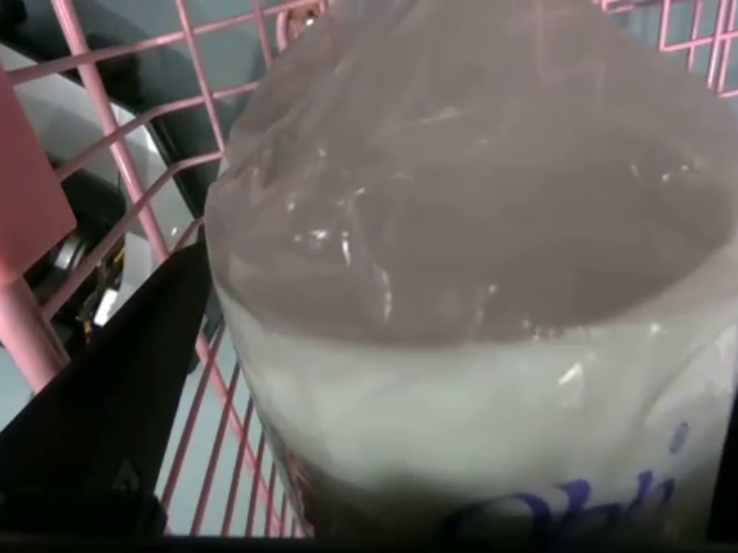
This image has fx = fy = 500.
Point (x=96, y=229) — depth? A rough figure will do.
25 inches
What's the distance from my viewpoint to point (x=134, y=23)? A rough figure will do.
29 inches
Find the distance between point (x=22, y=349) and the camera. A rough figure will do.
4 inches
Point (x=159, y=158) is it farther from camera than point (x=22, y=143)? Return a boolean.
True
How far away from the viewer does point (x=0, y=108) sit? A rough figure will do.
4 inches
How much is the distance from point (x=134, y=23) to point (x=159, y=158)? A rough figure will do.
12 inches
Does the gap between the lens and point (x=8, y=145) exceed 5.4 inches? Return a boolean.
False
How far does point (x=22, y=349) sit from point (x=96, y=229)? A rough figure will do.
24 inches
